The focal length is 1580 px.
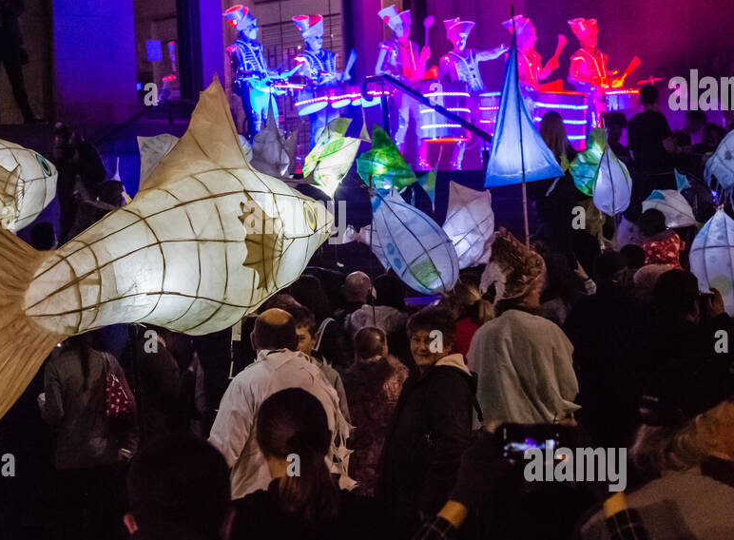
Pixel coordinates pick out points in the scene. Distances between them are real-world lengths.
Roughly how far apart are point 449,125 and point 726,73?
6.65 m

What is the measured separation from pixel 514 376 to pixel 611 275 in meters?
1.87

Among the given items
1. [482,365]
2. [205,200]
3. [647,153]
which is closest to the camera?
[205,200]

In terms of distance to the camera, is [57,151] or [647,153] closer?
[57,151]

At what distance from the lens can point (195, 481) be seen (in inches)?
146

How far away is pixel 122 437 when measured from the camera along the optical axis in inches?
306

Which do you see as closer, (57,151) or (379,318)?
(379,318)

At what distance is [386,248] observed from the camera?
363 inches

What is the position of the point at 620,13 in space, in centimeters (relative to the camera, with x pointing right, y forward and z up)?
(364, 2285, 369)

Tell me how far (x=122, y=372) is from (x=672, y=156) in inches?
318

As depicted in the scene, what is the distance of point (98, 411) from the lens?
773 cm

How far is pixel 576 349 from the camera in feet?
26.6

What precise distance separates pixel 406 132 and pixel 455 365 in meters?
12.3

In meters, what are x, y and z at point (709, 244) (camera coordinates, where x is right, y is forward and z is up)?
(2.10, 9.76, 0.15)

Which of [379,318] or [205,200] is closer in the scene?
[205,200]

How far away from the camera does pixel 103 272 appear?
17.5 ft

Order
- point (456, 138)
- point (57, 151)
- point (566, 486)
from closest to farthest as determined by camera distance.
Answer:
point (566, 486), point (57, 151), point (456, 138)

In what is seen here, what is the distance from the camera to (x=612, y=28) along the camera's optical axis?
2276 centimetres

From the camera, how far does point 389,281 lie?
9352 mm

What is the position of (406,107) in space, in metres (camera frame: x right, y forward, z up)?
(0.46, 18.63, 1.91)

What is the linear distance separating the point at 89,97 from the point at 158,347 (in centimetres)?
883

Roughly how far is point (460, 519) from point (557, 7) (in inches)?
738

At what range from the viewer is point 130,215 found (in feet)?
18.3
